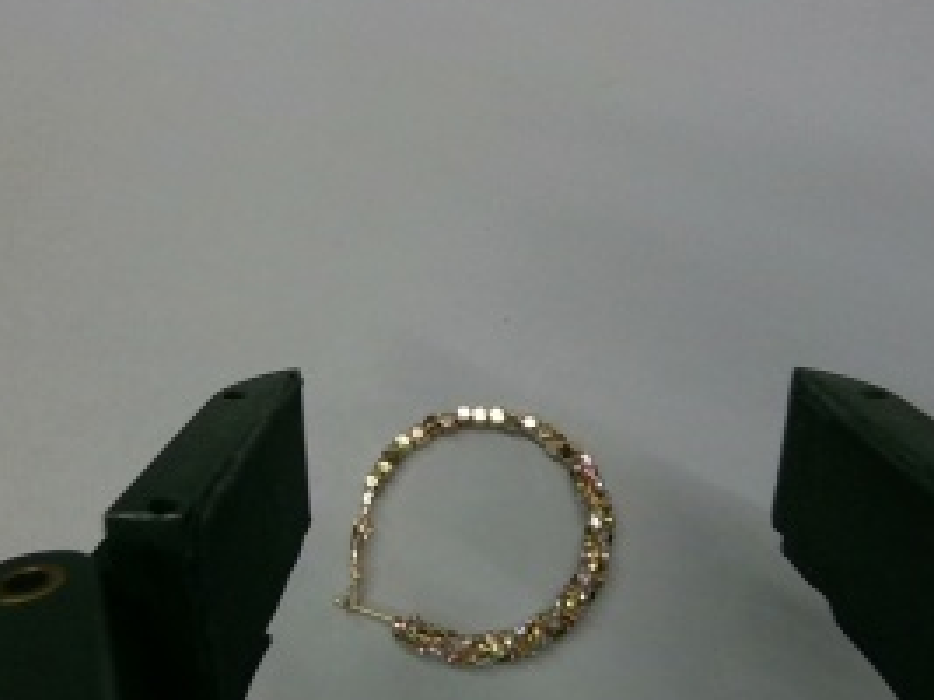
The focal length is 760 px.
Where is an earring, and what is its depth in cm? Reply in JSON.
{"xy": [494, 645], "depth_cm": 11.9}
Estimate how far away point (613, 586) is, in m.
0.12
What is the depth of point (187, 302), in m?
0.16
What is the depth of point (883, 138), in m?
0.16
